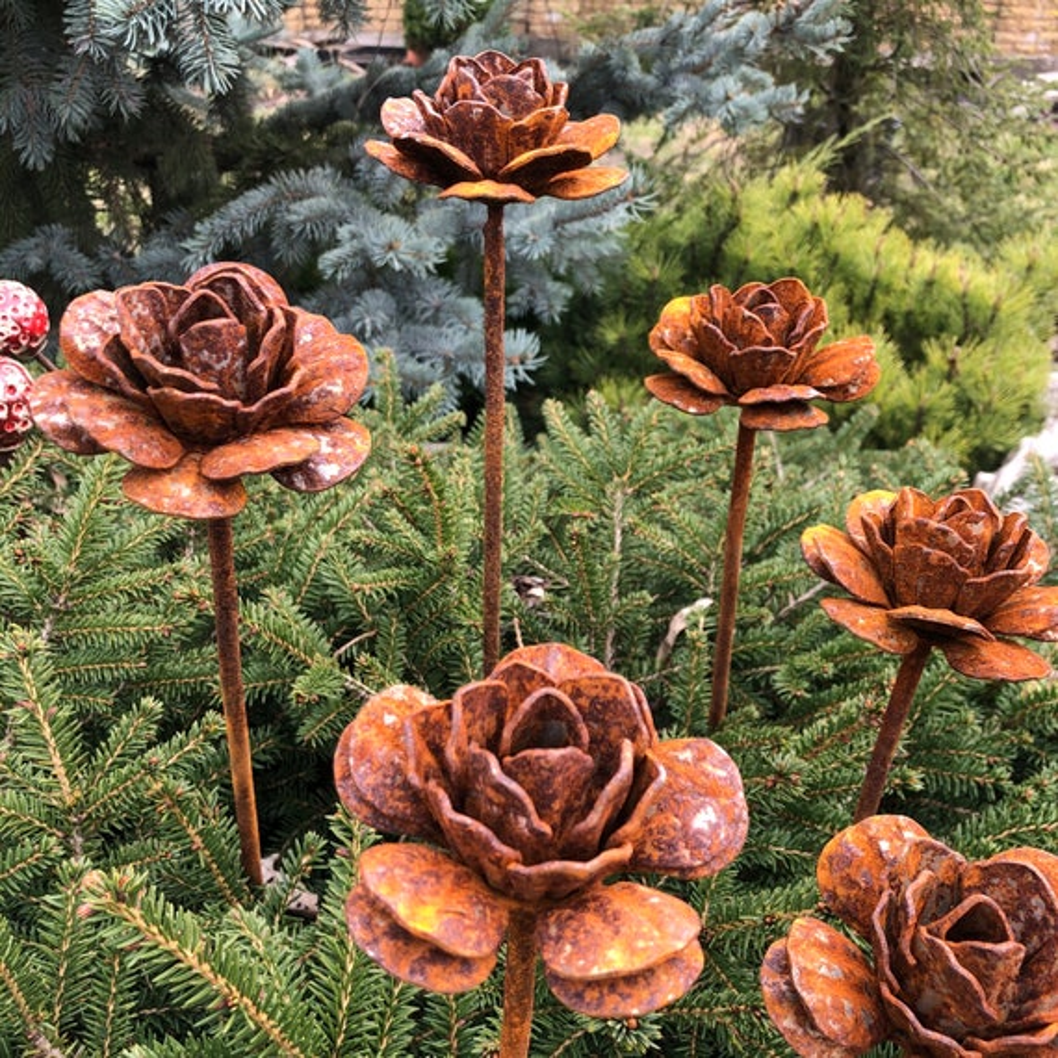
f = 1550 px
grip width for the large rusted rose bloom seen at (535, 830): 11.1 cm
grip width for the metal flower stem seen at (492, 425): 0.6 cm
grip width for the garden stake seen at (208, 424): 11.2 cm
